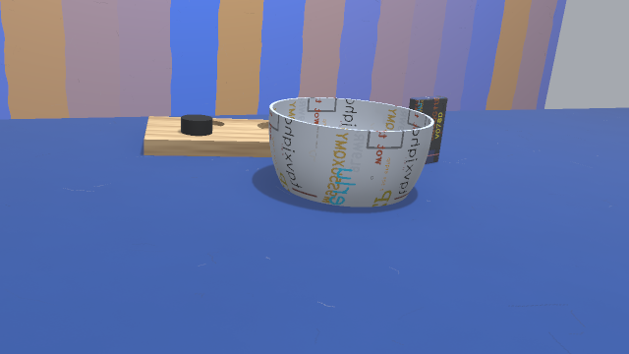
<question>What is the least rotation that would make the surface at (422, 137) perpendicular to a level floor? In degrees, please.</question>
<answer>Approx. 1°</answer>
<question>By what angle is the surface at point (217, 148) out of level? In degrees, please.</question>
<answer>Approx. 90°</answer>
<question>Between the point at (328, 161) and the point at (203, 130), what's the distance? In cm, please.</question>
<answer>Approx. 15.3 cm</answer>
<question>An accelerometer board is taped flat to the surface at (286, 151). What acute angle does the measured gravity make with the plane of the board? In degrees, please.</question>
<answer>Approx. 8°</answer>
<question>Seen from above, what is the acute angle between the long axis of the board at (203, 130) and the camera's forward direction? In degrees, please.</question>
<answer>Approx. 75°</answer>
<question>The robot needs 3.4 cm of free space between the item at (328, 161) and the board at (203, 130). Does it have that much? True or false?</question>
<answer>False</answer>
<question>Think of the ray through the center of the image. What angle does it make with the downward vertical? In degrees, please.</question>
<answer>Approx. 73°</answer>
